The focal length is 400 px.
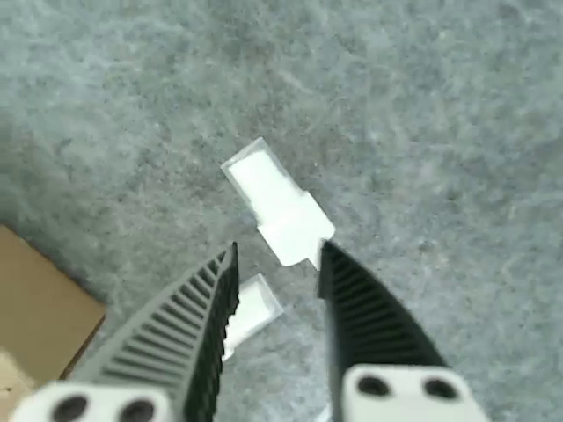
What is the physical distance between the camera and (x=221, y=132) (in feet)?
0.47

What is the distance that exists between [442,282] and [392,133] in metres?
0.06

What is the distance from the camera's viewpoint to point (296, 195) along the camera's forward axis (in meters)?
0.15

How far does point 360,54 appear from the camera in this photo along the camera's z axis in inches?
5.53

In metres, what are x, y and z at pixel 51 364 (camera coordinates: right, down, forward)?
(-0.063, 0.041, 0.110)

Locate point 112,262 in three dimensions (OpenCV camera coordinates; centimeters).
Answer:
(-6.3, 1.8, 14.9)

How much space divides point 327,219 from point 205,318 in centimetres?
6.9

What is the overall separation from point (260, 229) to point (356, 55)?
7.2 centimetres

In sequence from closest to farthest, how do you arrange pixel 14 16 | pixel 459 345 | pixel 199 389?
pixel 199 389 < pixel 14 16 < pixel 459 345

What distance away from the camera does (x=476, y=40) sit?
14.2cm

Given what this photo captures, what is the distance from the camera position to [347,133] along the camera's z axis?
5.72 inches

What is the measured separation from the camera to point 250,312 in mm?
157

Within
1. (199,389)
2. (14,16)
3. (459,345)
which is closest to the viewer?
(199,389)

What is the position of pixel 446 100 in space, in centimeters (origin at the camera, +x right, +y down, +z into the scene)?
(6.1, -4.2, 14.5)

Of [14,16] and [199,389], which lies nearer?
[199,389]

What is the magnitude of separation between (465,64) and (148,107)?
0.12 metres

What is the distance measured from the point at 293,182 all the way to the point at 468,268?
0.258 ft

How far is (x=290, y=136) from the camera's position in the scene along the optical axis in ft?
0.47

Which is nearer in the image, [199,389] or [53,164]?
[199,389]

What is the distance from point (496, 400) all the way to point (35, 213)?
0.20m

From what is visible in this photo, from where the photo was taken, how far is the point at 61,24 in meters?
0.13

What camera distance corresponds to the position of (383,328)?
0.09 metres

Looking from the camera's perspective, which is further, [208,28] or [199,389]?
[208,28]
